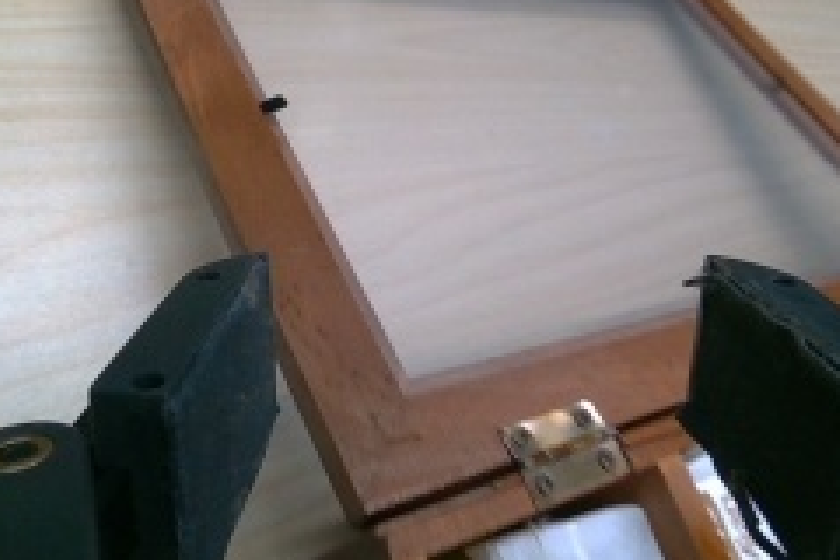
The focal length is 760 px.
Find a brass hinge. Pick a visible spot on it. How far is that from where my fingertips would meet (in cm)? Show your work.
Where the fingertips would meet: pixel (488, 323), depth ≈ 11.4 cm
Brass hinge: pixel (565, 442), depth ≈ 14.5 cm
Forward = object depth - fingertip depth = 14.5 - 11.4 = 3.1 cm
Right of the fingertips ≈ 1.7 cm
Down from the fingertips ≈ 2.5 cm
Straight-line distance = sqrt(forward^2 + right^2 + down^2) = sqrt(3.1^2 + 1.7^2 + 2.5^2) = 4.3 cm
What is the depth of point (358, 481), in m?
0.125
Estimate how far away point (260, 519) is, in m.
0.162
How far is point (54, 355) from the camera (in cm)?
16.0
